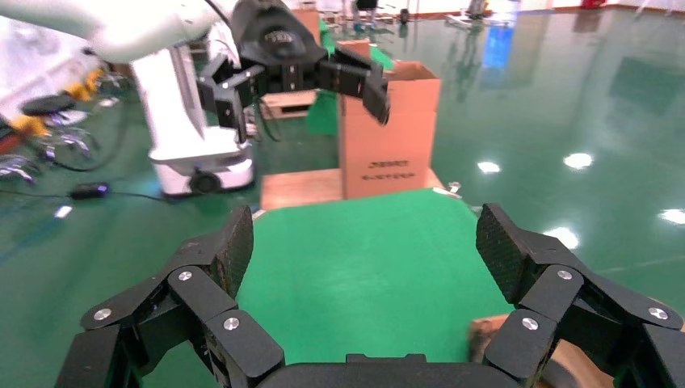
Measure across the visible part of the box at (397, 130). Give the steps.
Real size ≈ 41.5 cm
Edge pixels: (339, 130), (434, 130)
Size in the image = 434 - 339 = 95 px
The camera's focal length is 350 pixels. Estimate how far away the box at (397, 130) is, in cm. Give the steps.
Distance from the camera = focal length · real size / size in the image = 350 · 41.5 / 95 = 152.9 cm
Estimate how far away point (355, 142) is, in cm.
156.8
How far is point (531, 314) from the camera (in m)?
0.083
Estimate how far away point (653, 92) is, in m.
3.327
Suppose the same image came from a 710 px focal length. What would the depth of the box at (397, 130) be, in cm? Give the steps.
Distance from the camera = focal length · real size / size in the image = 710 · 41.5 / 95 = 310.2 cm
